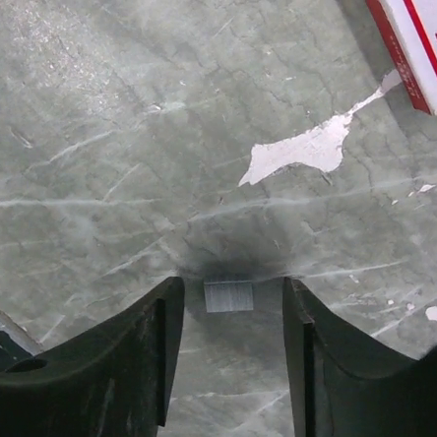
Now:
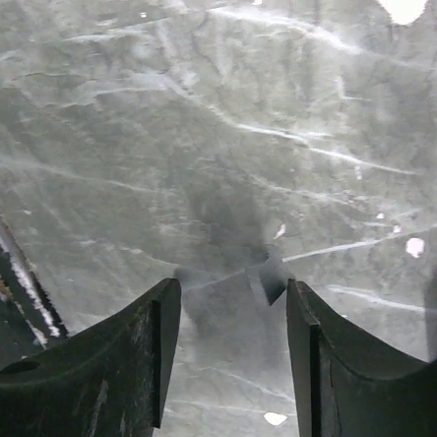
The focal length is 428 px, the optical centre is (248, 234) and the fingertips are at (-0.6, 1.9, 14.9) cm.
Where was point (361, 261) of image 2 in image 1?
[394, 340]
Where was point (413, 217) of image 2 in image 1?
[419, 292]
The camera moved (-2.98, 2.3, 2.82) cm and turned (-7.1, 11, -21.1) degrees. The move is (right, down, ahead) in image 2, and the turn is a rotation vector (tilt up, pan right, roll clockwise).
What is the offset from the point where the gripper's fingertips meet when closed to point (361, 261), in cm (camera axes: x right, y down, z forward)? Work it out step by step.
Same point in image 1: (394, 340)
Lens distortion: small
With the camera's turn undone = (394, 340) rotated by (7.1, -11, 21.1) degrees = (271, 311)
Shift in x = 271 - 361 = -90 px
Pixels from centre = 271 - 248 = 23 px
Depth = (focal length * move right - pixels from centre * move ahead) / shift = (428 * (-2.98) - 23 * 2.82) / (-90) = (-1275.44 - 64.86) / (-90) = -1340.3 / (-90) = 14.9 cm
Right of the camera = (x - centre x) * depth / focal length = (361 - 248) * 14.9 / 428 = 3.9 cm
Down from the camera = (y - centre y) * depth / focal length = (261 - 234) * 14.9 / 428 = 0.9 cm
From the fingertips = (right, down, depth) - fingertips = (3.9, 0.9, 14.9) - (-0.6, 1.9, 14.9) = (4.5, -1.0, 0.0) cm
Between the fingers? maybe
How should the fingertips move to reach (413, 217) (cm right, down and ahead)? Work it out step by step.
Same point in image 1: (419, 292)
Lens distortion: small
With the camera's turn undone = (419, 292) rotated by (7.1, -11, 21.1) degrees = (309, 277)
Shift in x = 309 - 413 = -104 px
Pixels from centre = 309 - 248 = 61 px
Depth = (focal length * move right - pixels from centre * move ahead) / shift = (428 * (-2.98) - 61 * 2.82) / (-104) = (-1275.44 - 172.02) / (-104) = -1447.46 / (-104) = 13.9 cm
Right of the camera = (x - centre x) * depth / focal length = (413 - 248) * 13.9 / 428 = 5.4 cm
Down from the camera = (y - centre y) * depth / focal length = (217 - 234) * 13.9 / 428 = -0.6 cm
From the fingertips = (right, down, depth) - fingertips = (5.4, -0.6, 13.9) - (-0.6, 1.9, 14.9) = (6.0, -2.5, -1.0) cm
Between the fingers? no
